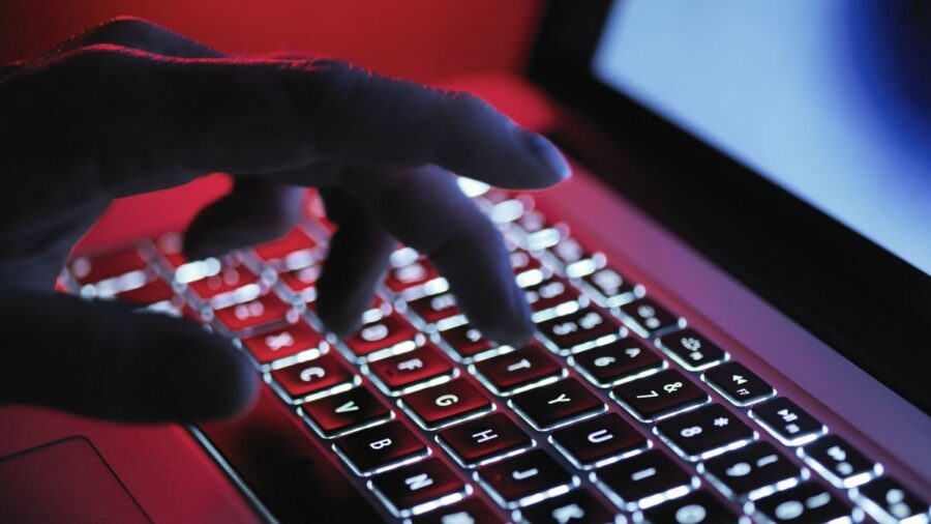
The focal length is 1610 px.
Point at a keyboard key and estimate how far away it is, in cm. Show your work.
Location: (752, 471)
Edges: (698, 470), (802, 469)
Apparent size = sqrt((802 - 698)^2 + (470 - 469)^2) = 104 px
Physical size: about 1.7 cm
Distance = focal length * physical size / apparent size = 1610 * 1.7 / 104 = 26.3 cm
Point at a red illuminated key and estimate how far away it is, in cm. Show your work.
Location: (557, 404)
Edges: (511, 406), (602, 402)
Apparent size = sqrt((602 - 511)^2 + (406 - 402)^2) = 91 px
Physical size: about 1.5 cm
Distance = focal length * physical size / apparent size = 1610 * 1.5 / 91 = 26.5 cm
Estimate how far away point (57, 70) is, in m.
0.24
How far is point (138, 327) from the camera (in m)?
0.22
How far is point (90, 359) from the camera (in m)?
0.22
